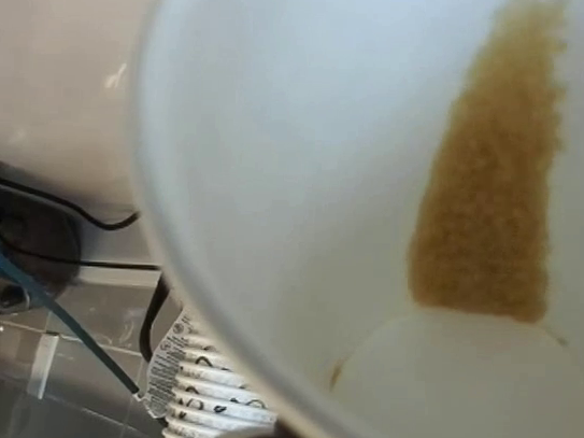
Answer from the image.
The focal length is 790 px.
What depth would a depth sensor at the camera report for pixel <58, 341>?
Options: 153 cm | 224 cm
153 cm
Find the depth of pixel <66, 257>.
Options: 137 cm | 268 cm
137 cm
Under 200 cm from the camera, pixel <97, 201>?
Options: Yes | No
Yes
